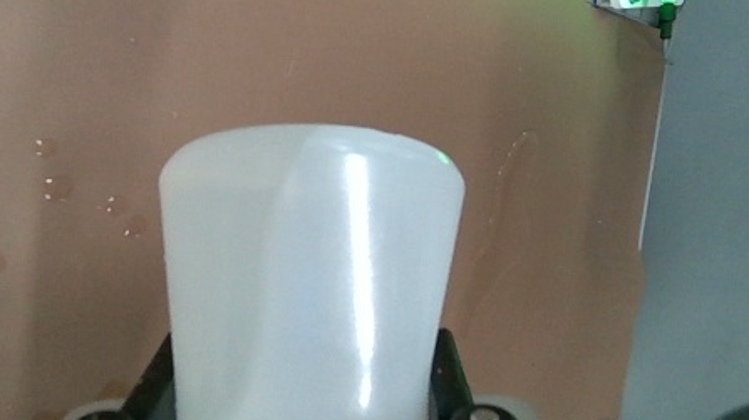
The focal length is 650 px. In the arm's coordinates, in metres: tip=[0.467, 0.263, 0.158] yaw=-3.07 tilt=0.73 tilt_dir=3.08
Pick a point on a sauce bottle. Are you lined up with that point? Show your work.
Sauce bottle: pixel (310, 270)
Going straight down, the gripper lands at: (76, 203)
Gap right in the image ≈ -0.019 m, after correcting for the viewing angle (in raw pixels, the point is right of the landing spot)
Gap up in the image ≈ 0.039 m, after correcting for the viewing angle (in raw pixels, the point is below the landing spot)
Image right, in the arm's axes = (cos(yaw), sin(yaw)) = (cos(-3.07), sin(-3.07)) = (-0.997, -0.072)
Image up, in the arm's axes = (-sin(yaw), cos(yaw)) = (0.072, -0.997)
Move = gap right · image right + gap up · image up = -0.019 · (-0.997, -0.072) + 0.039 · (0.072, -0.997) = (0.022, -0.038) m
New position = tip + move = (0.467, 0.263) + (0.022, -0.038) = (0.489, 0.225) m
Length of the move = √(0.022² + (-0.038)²) = 0.044 m
Lined up (within 0.02 m)? 0.044 ≥ 0.02, so no
